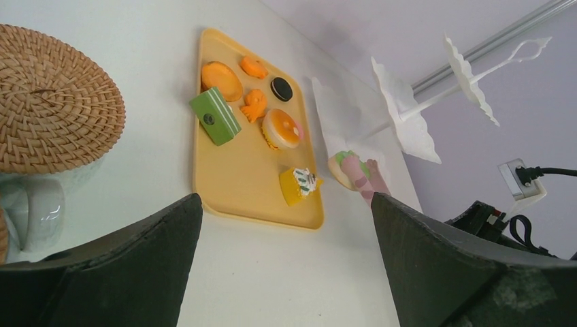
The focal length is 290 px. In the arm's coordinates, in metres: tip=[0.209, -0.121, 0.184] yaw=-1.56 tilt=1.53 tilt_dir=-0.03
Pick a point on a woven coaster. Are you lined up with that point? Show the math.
Woven coaster: at (62, 115)
Where the gripper would land if it went straight down: (142, 272)
Gap right in the image: about -0.102 m
Gap up in the image: about 0.054 m
Image right, in the arm's axes = (cos(yaw), sin(yaw)) = (cos(-1.56), sin(-1.56)) = (0.011, -1.000)
Image up, in the arm's axes = (-sin(yaw), cos(yaw)) = (1.000, 0.011)
Move = gap right * image right + gap up * image up = -0.102 * (0.011, -1.000) + 0.054 * (1.000, 0.011) = (0.053, 0.103) m
Target = tip + move = (0.209, -0.121) + (0.053, 0.103) = (0.262, -0.018) m
Distance to move = sqrt(0.053^2 + 0.103^2) = 0.116 m
Lined up (within 0.02 m)? 0.116 >= 0.02, so no
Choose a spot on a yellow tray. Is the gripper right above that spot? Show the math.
Yellow tray: at (237, 168)
Where the gripper would land if it went straight down: (142, 272)
Gap right in the image: about 0.081 m
Gap up in the image: about 0.150 m
Image right, in the arm's axes = (cos(yaw), sin(yaw)) = (cos(-1.56), sin(-1.56)) = (0.011, -1.000)
Image up, in the arm's axes = (-sin(yaw), cos(yaw)) = (1.000, 0.011)
Move = gap right * image right + gap up * image up = 0.081 * (0.011, -1.000) + 0.150 * (1.000, 0.011) = (0.151, -0.079) m
Target = tip + move = (0.209, -0.121) + (0.151, -0.079) = (0.360, -0.200) m
Distance to move = sqrt(0.151^2 + (-0.079)^2) = 0.170 m
Lined up (within 0.02 m)? 0.170 >= 0.02, so no
